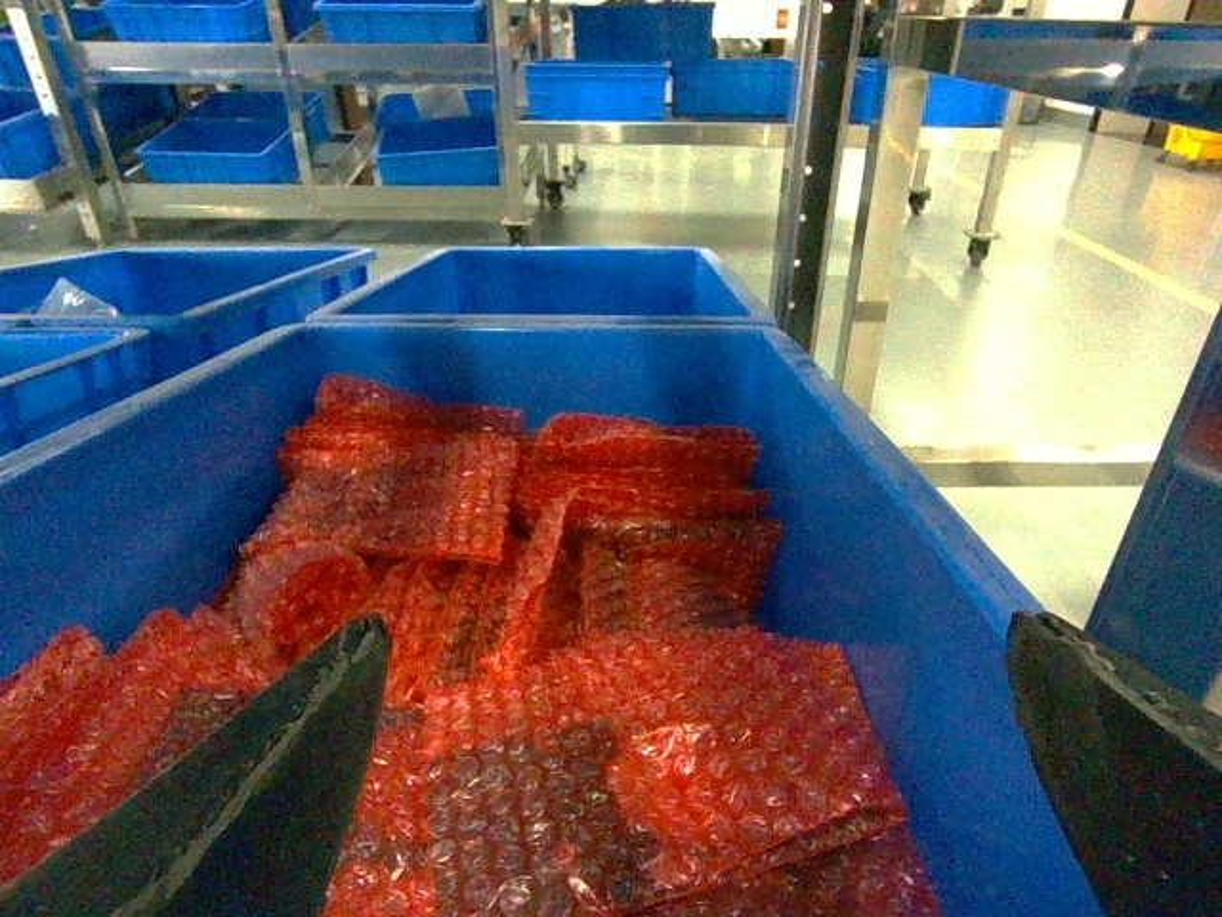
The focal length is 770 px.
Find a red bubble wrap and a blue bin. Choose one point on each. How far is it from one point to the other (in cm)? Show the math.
Red bubble wrap: at (298, 593), depth ≈ 33.7 cm
Blue bin: at (461, 285), depth ≈ 97.7 cm
Gap across the image ≈ 30.0 cm
Depth gap = 97.7 − 33.7 = 64.0 cm
Total distance = √(gap across the image² + depth gap²) = √(30.0² + 64.0²) = 70.7 cm
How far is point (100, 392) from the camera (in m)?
0.490
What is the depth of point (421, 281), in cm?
83.8
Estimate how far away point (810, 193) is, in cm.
77.5
